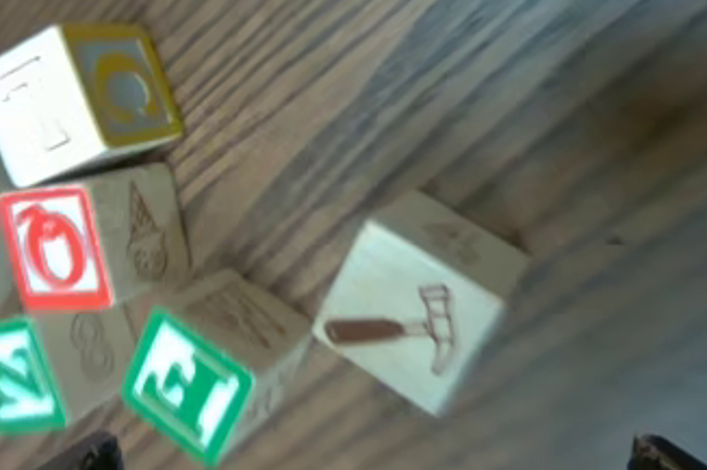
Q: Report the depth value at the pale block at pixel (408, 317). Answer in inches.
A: 5.3 inches
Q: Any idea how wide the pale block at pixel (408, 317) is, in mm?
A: 30 millimeters
